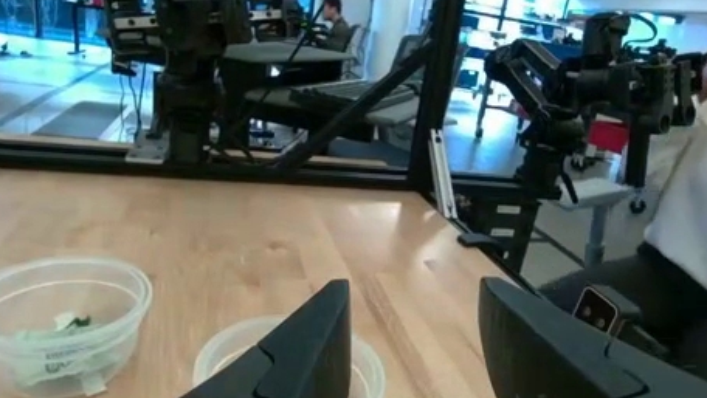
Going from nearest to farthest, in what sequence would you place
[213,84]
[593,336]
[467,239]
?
[593,336]
[467,239]
[213,84]

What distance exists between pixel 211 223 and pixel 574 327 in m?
0.547

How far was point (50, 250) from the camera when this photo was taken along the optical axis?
48.1cm

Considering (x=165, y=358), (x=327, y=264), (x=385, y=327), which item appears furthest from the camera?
(x=327, y=264)

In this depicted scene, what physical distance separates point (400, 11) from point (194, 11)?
420.2cm

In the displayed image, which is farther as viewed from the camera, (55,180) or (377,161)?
(377,161)

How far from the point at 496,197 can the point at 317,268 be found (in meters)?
0.459

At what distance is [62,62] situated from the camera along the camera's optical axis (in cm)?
502.9

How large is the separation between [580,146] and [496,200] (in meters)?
0.182

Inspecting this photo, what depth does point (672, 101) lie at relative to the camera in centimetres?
86.0

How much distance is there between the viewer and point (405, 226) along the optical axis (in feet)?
2.195

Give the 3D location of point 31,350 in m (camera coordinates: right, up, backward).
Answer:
(-0.177, -0.084, -0.277)

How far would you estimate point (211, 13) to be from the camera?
52.1 centimetres

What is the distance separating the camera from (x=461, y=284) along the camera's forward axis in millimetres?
527

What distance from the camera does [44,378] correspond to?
302 millimetres

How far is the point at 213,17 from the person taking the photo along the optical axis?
527 mm

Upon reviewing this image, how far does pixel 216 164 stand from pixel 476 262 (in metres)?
0.401

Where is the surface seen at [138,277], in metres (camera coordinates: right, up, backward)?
(-0.150, -0.056, -0.354)

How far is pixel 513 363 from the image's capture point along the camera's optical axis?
86 mm

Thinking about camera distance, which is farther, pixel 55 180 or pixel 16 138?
pixel 16 138

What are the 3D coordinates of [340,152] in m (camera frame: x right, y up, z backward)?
(-0.026, 0.094, -1.025)

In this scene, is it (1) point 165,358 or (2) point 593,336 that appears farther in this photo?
(1) point 165,358

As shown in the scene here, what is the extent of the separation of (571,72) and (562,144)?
143mm
